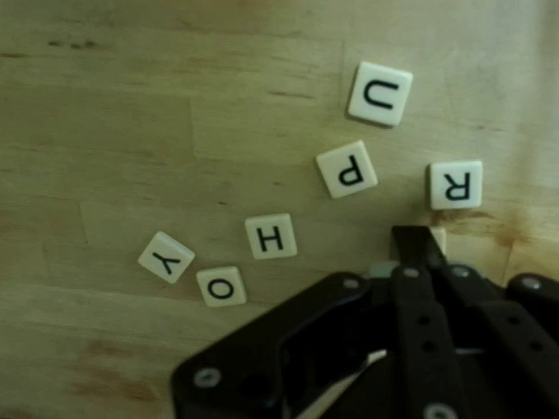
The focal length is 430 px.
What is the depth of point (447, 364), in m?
0.082
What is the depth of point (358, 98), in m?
0.149
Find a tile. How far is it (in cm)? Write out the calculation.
Pixel: (381, 91)
Endpoints: (372, 121), (387, 67)
Size in the image = √((387 - 372)² + (121 - 67)²) = 56 px
Real size ≈ 1.9 cm
Distance = focal length · real size / size in the image = 430 · 1.9 / 56 = 14.6 cm
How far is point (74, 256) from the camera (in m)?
0.193
